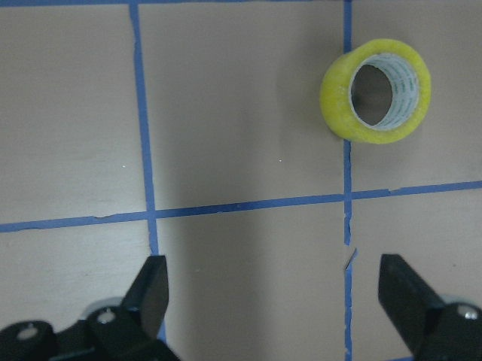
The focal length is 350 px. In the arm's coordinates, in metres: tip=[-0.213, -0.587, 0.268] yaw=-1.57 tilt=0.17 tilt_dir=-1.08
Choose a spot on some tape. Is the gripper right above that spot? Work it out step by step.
Tape: pixel (401, 63)
Spot straight below the gripper: (228, 184)
Offset right in the image ≈ 0.184 m
Offset up in the image ≈ 0.131 m
Image right, in the arm's axes = (cos(yaw), sin(yaw)) = (cos(-1.57), sin(-1.57)) = (0.001, -1.000)
Image up, in the arm's axes = (-sin(yaw), cos(yaw)) = (1.000, 0.001)
Move = offset right · image right + offset up · image up = 0.184 · (0.001, -1.000) + 0.131 · (1.000, 0.001) = (0.131, -0.184) m
Goal = tip + move = (-0.213, -0.587) + (0.131, -0.184) = (-0.082, -0.771) m
Distance to move = √(0.131² + (-0.184)²) = 0.226 m
Lined up (within 0.02 m)? 0.226 ≥ 0.02, so no
